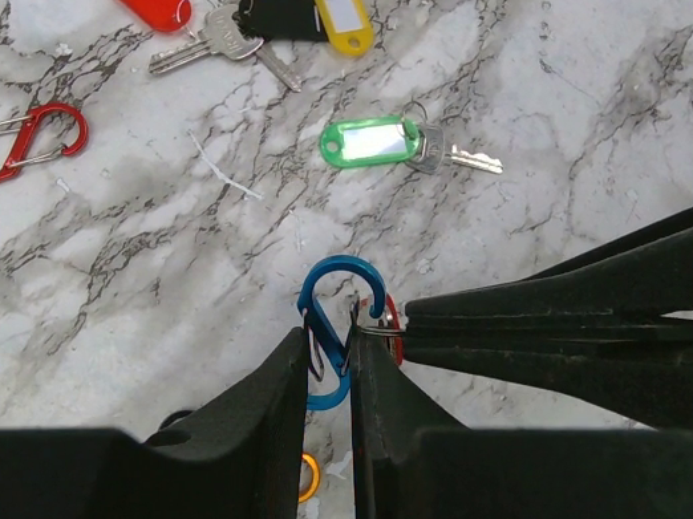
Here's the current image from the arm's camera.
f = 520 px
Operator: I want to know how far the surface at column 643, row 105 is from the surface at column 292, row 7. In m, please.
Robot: A string stretched from the surface at column 643, row 105 to the surface at column 292, row 7 would measure 0.20 meters.
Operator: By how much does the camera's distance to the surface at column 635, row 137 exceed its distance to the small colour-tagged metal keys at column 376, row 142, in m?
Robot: The depth of the surface at column 635, row 137 minus the depth of the small colour-tagged metal keys at column 376, row 142 comes out to 0.04 meters.
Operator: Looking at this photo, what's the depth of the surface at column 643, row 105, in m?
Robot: Along the camera's viewing axis, the surface at column 643, row 105 is 0.29 meters out.
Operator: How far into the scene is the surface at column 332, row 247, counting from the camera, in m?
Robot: The distance from the camera to the surface at column 332, row 247 is 0.24 meters.
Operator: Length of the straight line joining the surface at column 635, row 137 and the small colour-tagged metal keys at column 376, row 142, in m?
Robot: The estimated distance from the small colour-tagged metal keys at column 376, row 142 to the surface at column 635, row 137 is 0.15 meters.
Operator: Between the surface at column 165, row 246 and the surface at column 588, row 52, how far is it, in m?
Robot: Between the surface at column 588, row 52 and the surface at column 165, row 246, the distance is 0.25 meters.
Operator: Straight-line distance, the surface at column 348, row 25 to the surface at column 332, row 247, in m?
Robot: The vector from the surface at column 348, row 25 to the surface at column 332, row 247 has a length of 0.11 meters.
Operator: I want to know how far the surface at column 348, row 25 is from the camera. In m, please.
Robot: By my estimate, the surface at column 348, row 25 is 0.25 meters from the camera.
